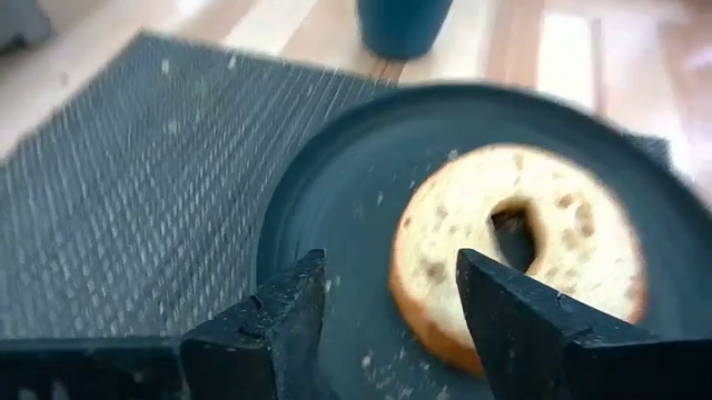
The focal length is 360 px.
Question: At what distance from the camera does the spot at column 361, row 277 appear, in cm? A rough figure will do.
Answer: 16cm

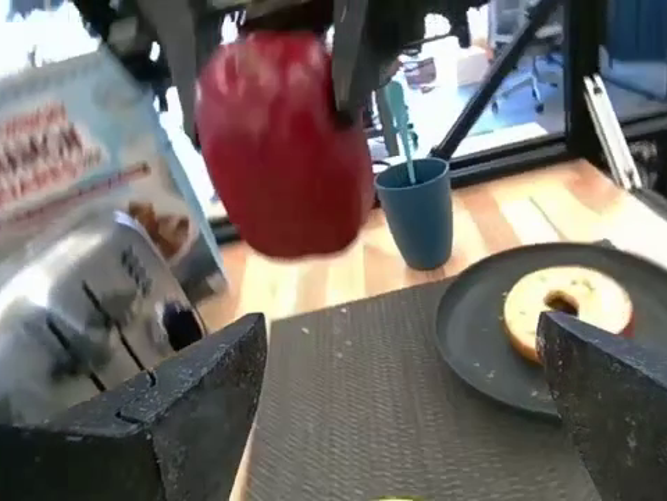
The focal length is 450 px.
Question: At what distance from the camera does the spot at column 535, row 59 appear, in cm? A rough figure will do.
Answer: 368cm

